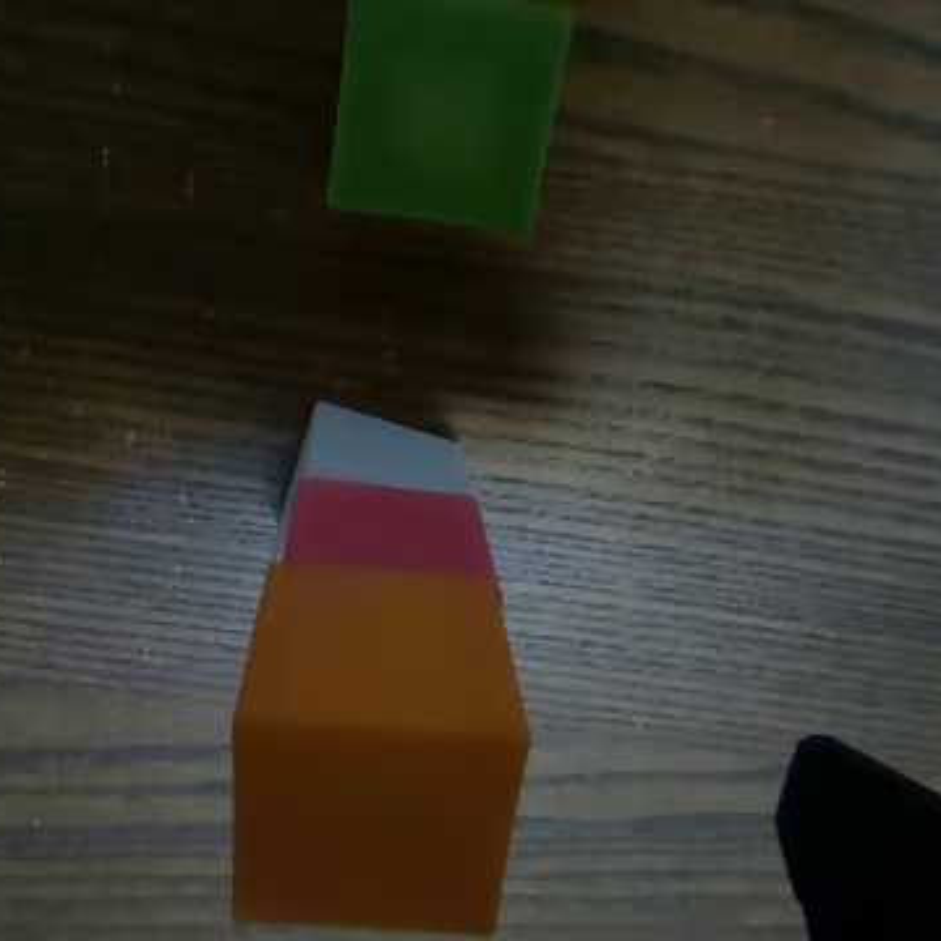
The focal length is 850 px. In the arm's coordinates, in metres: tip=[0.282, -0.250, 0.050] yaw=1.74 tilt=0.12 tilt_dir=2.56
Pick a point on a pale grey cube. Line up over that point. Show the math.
Pale grey cube: at (382, 450)
Spot straight below the gripper: (365, 785)
Gap right in the image ~ 0.003 m
Gap up in the image ~ 0.024 m
Image right, in the arm's axes = (cos(yaw), sin(yaw)) = (cos(1.74), sin(1.74)) = (-0.168, 0.986)
Image up, in the arm's axes = (-sin(yaw), cos(yaw)) = (-0.986, -0.168)
Move = gap right * image right + gap up * image up = 0.003 * (-0.168, 0.986) + 0.024 * (-0.986, -0.168) = (-0.024, -0.001) m
New position = tip + move = (0.282, -0.250) + (-0.024, -0.001) = (0.258, -0.251) m
Distance to move = sqrt((-0.024)**2 + (-0.001)**2) = 0.024 m
Lined up before the move (within 0.02 m)? 0.024 >= 0.02, so no
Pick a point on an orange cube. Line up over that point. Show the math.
Orange cube: at (382, 759)
Spot straight below the gripper: (365, 785)
Gap right in the image ~ 0.001 m
Gap up in the image ~ 0.018 m
Image right, in the arm's axes = (cos(yaw), sin(yaw)) = (cos(1.74), sin(1.74)) = (-0.168, 0.986)
Image up, in the arm's axes = (-sin(yaw), cos(yaw)) = (-0.986, -0.168)
Move = gap right * image right + gap up * image up = 0.001 * (-0.168, 0.986) + 0.018 * (-0.986, -0.168) = (-0.018, -0.002) m
New position = tip + move = (0.282, -0.250) + (-0.018, -0.002) = (0.264, -0.252) m
Distance to move = sqrt((-0.018)**2 + (-0.002)**2) = 0.018 m
Lined up before the move (within 0.02 m)? 0.018 < 0.02, so yes
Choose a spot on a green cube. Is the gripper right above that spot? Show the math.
Green cube: at (450, 111)
Spot straight below the gripper: (365, 785)
Gap right in the image ~ 0.011 m
Gap up in the image ~ 0.072 m
Image right, in the arm's axes = (cos(yaw), sin(yaw)) = (cos(1.74), sin(1.74)) = (-0.168, 0.986)
Image up, in the arm's axes = (-sin(yaw), cos(yaw)) = (-0.986, -0.168)
Move = gap right * image right + gap up * image up = 0.011 * (-0.168, 0.986) + 0.072 * (-0.986, -0.168) = (-0.073, -0.001) m
New position = tip + move = (0.282, -0.250) + (-0.073, -0.001) = (0.209, -0.251) m
Distance to move = sqrt((-0.073)**2 + (-0.001)**2) = 0.073 m
Lined up (within 0.02 m)? 0.073 >= 0.02, so no
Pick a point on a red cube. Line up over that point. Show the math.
Red cube: at (388, 531)
Spot straight below the gripper: (365, 785)
Gap right in the image ~ 0.003 m
Gap up in the image ~ 0.023 m
Image right, in the arm's axes = (cos(yaw), sin(yaw)) = (cos(1.74), sin(1.74)) = (-0.168, 0.986)
Image up, in the arm's axes = (-sin(yaw), cos(yaw)) = (-0.986, -0.168)
Move = gap right * image right + gap up * image up = 0.003 * (-0.168, 0.986) + 0.023 * (-0.986, -0.168) = (-0.023, -0.001) m
New position = tip + move = (0.282, -0.250) + (-0.023, -0.001) = (0.259, -0.251) m
Distance to move = sqrt((-0.023)**2 + (-0.001)**2) = 0.023 m
Lined up before the move (within 0.02 m)? 0.023 >= 0.02, so no
